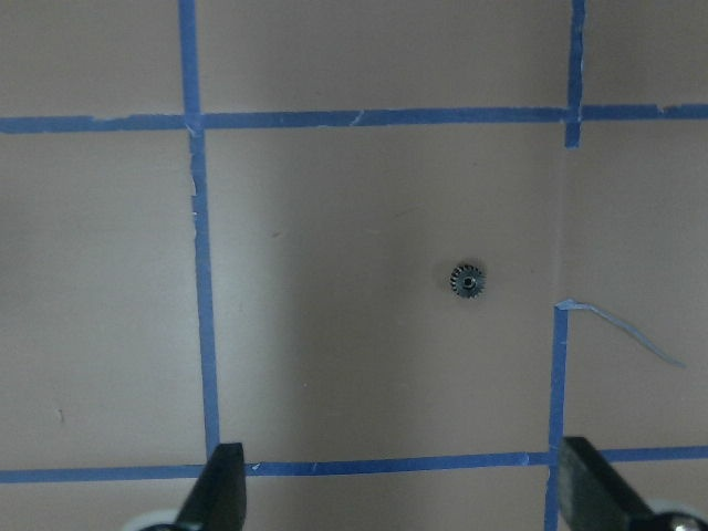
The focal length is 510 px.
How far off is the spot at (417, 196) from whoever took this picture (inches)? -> 13.2 in
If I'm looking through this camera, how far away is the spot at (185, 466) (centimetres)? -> 36.4 cm
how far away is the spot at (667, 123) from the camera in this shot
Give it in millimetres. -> 331 mm
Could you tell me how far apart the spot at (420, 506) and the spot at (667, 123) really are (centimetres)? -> 31.1 cm
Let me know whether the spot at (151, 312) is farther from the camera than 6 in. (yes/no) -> yes
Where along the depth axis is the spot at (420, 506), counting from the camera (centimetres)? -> 37.2 cm
